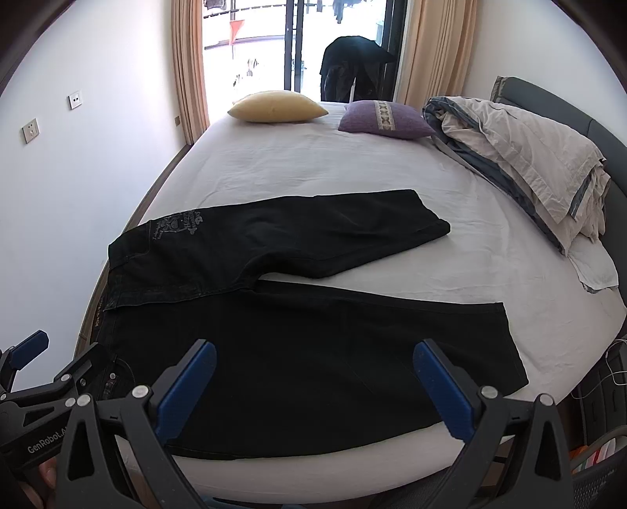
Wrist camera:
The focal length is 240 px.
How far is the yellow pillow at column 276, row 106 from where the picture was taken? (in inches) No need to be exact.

Approximately 34 inches.

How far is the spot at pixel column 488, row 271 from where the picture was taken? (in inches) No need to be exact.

Approximately 17 inches.

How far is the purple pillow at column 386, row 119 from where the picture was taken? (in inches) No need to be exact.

Approximately 35 inches.

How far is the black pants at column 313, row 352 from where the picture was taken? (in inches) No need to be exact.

Approximately 11 inches.

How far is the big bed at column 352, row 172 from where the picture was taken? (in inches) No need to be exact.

Approximately 25 inches.

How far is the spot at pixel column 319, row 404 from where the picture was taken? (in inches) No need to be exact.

Approximately 9 inches.

